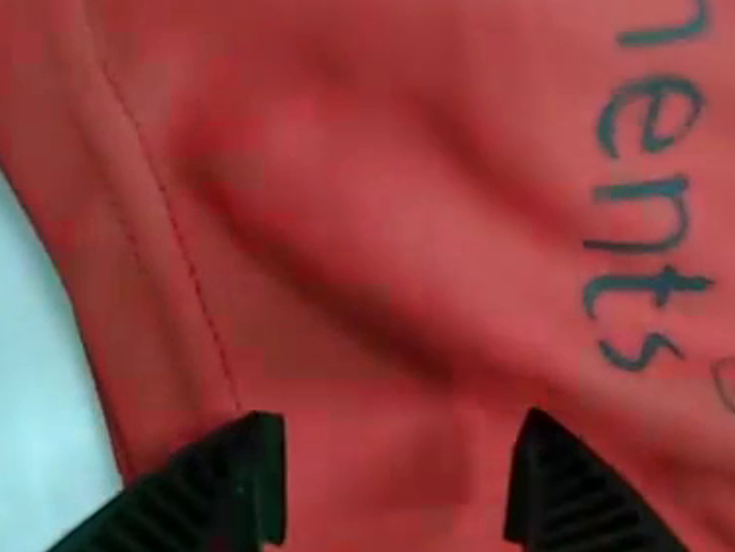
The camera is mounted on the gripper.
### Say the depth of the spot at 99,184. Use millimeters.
approximately 120 millimeters

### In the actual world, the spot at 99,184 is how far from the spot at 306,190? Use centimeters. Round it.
approximately 3 centimeters

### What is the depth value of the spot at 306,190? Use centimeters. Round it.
approximately 12 centimeters

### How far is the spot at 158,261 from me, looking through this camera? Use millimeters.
approximately 122 millimeters

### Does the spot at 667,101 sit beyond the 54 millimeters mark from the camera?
yes

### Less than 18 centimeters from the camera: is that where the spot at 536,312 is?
yes

